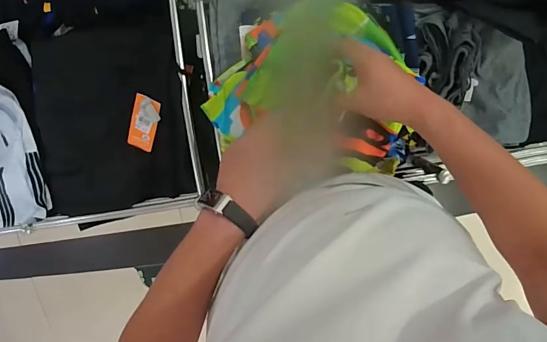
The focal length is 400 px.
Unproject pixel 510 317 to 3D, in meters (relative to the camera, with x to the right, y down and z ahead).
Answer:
(0.162, 0.100, 0.225)

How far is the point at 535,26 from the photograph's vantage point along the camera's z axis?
54.3 cm

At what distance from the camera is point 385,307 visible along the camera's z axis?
254 millimetres

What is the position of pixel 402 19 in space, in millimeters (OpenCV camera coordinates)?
(201, -242, 576)

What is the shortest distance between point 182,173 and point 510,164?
50.5cm

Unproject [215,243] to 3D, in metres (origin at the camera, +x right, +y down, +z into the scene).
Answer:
(-0.061, 0.075, 0.412)

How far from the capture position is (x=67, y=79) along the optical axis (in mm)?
668

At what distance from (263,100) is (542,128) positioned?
2.183 feet

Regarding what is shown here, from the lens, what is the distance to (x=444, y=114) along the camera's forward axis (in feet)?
1.343

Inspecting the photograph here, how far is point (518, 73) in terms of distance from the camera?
65.7 cm

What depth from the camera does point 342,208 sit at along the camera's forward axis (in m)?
0.379

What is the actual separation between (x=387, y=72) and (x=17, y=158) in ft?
2.243

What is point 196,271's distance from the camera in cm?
40.0

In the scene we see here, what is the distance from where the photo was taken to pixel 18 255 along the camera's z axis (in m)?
1.661

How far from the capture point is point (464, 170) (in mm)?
402
